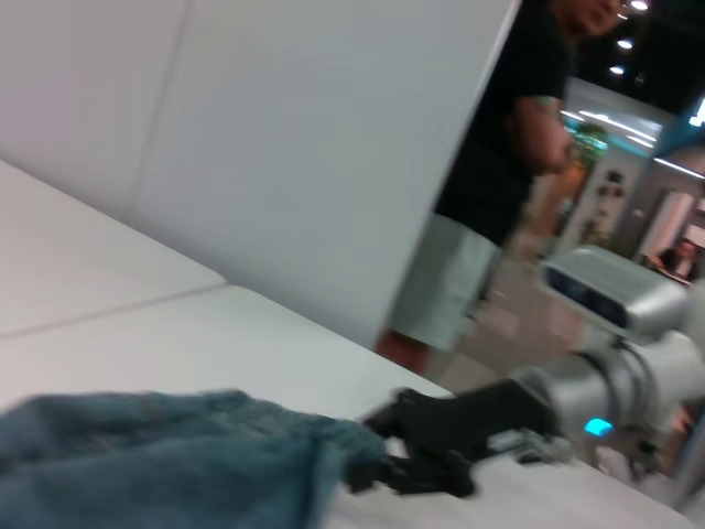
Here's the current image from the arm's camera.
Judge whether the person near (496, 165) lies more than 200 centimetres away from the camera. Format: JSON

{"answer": false}

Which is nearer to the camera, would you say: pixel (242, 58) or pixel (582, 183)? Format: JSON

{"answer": "pixel (242, 58)"}

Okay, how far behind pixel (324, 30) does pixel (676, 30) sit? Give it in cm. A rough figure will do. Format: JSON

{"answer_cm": 377}

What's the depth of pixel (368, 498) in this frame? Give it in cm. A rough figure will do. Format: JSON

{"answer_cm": 50}

